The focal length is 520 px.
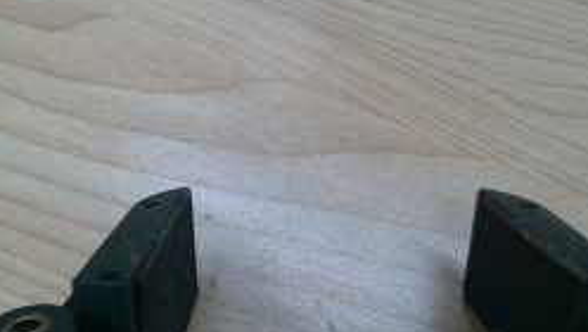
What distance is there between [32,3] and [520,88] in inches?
5.54

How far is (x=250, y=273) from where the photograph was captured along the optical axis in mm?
108

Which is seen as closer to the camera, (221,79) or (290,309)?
(290,309)

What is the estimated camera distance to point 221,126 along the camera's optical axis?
130 mm

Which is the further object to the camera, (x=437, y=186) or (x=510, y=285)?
(x=437, y=186)

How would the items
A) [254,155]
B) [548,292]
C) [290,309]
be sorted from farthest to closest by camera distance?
[254,155]
[290,309]
[548,292]

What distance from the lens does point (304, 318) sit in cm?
10.3

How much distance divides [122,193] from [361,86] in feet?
0.218

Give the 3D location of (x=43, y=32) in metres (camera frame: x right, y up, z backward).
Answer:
(-0.071, 0.038, -0.149)

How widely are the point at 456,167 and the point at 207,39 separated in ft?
0.250

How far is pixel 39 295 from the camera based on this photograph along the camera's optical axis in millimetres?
105

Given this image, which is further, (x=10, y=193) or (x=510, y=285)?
(x=10, y=193)

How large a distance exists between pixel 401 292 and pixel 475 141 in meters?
0.045

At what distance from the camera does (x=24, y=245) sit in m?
0.112

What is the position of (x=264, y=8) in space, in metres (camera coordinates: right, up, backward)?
(-0.009, 0.046, -0.155)

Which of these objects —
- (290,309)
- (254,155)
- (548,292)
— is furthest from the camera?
(254,155)

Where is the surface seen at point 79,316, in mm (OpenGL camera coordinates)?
(-27, -19, -64)

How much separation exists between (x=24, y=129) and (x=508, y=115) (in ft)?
0.402

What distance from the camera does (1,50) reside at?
0.145 metres

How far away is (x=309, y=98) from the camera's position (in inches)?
5.35

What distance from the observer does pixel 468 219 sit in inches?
4.58

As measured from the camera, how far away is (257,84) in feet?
0.453
